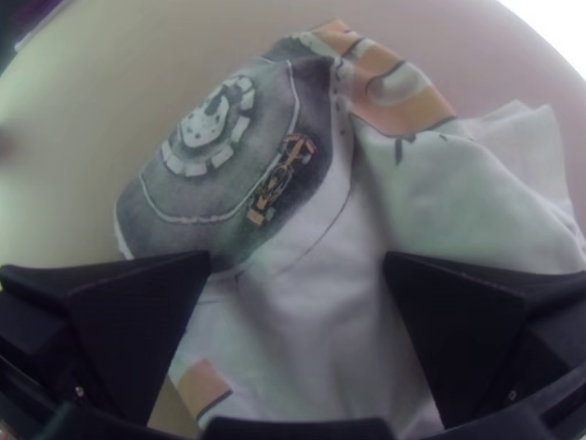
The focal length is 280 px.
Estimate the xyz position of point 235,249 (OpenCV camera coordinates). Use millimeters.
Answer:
(-22, 11, 107)

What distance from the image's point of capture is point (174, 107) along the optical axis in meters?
0.194

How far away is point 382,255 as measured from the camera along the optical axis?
0.349ft

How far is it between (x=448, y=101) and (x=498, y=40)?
0.115 metres

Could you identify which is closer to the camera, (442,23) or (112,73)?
(442,23)

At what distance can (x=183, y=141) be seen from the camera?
0.129 metres

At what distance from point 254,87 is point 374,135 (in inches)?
2.22

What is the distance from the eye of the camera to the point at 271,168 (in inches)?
4.16

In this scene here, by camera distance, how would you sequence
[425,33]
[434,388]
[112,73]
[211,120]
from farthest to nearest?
1. [112,73]
2. [425,33]
3. [211,120]
4. [434,388]

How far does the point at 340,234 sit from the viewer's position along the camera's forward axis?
4.17 inches

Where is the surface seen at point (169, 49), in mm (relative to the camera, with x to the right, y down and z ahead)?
(-118, -155, 210)

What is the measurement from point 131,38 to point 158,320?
30.6 centimetres

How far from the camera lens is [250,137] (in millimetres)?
113

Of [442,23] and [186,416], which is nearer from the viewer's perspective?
[186,416]

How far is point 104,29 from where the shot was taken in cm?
24.1

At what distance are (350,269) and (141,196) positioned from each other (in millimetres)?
109

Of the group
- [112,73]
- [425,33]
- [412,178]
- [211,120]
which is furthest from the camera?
[112,73]

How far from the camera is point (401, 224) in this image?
10.2cm

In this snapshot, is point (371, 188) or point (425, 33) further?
point (425, 33)

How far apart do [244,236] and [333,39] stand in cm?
9.5

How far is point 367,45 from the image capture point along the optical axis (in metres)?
0.103

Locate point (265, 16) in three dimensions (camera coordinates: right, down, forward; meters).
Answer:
(-0.026, -0.178, 0.203)

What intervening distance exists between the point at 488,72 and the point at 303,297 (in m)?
0.224
